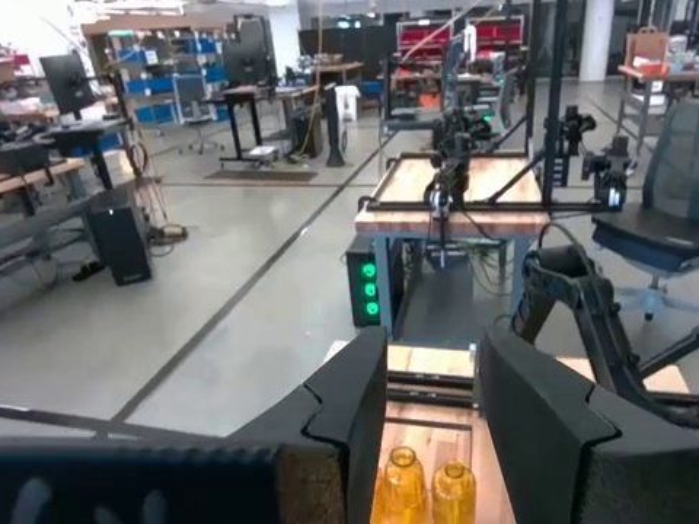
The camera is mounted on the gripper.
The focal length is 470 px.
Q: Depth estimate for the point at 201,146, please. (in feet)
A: 23.5 feet.
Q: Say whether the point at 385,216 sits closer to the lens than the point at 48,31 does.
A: Yes.
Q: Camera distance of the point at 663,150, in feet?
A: 7.6 feet.
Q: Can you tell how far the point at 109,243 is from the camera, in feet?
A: 11.7 feet.
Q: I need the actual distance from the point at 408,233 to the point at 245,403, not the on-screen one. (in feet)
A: 3.8 feet.
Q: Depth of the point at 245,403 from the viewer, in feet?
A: 7.6 feet.
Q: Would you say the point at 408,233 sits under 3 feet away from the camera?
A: No.
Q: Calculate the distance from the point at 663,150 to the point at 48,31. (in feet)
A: 17.7 feet.
